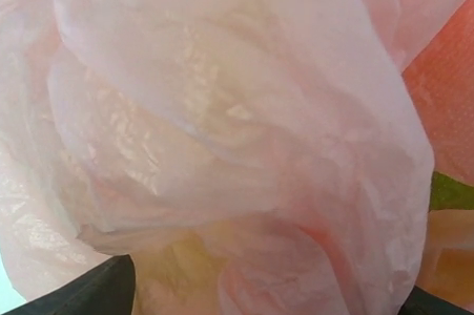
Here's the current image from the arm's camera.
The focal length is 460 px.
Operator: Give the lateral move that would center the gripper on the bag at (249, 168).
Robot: 0.3 centimeters right.
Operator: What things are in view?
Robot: A crumpled translucent plastic bag, dark gripper tips, and orange and green patches
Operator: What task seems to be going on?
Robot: The gripper seems to be reaching for or handling a thin plastic bag.
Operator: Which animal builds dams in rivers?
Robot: The beaver
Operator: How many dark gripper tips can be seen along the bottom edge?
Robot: Two dark tips can be seen, one on each side.
